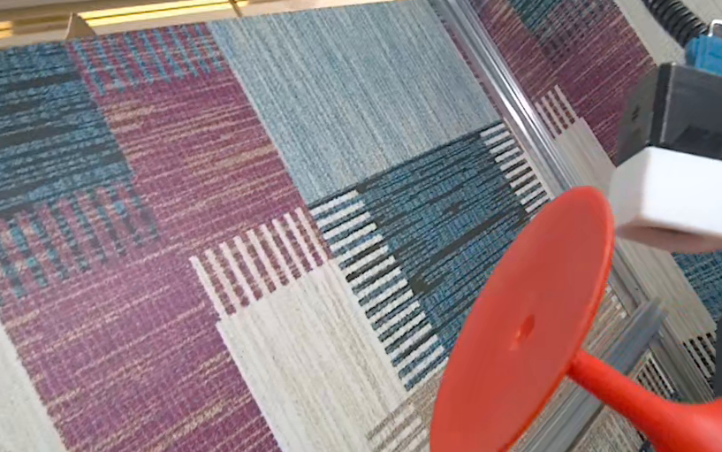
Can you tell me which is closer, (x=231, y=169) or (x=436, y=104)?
(x=231, y=169)

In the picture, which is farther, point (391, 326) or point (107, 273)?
point (391, 326)

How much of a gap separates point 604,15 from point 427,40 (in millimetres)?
256

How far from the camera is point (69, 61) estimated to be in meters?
0.579

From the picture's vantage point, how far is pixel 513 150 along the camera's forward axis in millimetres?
874

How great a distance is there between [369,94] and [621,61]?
0.348 m

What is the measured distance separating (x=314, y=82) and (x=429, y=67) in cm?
20.9

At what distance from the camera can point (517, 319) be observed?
0.150m

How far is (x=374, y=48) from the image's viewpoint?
2.629 ft

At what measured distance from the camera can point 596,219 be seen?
0.133 m

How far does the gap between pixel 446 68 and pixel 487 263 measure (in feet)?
0.955

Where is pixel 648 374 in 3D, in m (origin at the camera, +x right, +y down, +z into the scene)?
(0.428, 0.207, 0.830)

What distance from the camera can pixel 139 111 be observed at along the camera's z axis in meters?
0.594

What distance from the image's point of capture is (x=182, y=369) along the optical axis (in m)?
0.528

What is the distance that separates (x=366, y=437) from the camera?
586 millimetres

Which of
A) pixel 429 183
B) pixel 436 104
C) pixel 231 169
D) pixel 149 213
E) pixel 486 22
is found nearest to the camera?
pixel 149 213

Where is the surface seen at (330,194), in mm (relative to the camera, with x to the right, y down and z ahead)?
(-29, -34, 671)

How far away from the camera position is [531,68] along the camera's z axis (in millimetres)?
876

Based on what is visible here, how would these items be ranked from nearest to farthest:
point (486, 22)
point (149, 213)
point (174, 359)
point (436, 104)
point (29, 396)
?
1. point (29, 396)
2. point (174, 359)
3. point (149, 213)
4. point (436, 104)
5. point (486, 22)

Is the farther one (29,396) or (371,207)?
(371,207)

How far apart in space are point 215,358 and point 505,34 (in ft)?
2.040

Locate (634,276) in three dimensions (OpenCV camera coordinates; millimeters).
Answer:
(420, 72, 855)

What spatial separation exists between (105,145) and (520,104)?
1.905ft
